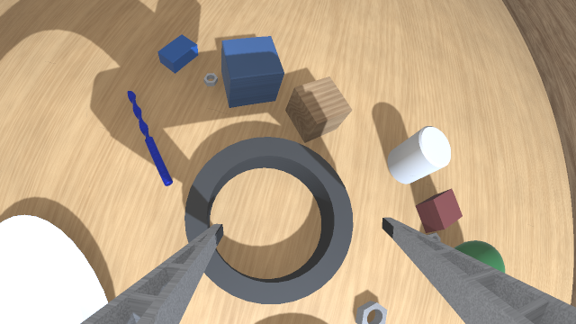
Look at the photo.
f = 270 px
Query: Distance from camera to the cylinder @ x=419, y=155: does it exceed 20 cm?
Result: No
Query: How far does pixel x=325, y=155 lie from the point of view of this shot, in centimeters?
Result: 19.9 cm
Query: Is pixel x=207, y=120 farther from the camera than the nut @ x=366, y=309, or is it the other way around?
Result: Pixel x=207, y=120
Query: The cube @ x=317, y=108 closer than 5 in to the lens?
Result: No
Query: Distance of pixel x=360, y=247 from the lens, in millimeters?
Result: 180 mm
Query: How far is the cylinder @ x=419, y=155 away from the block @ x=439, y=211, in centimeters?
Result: 5.0 cm
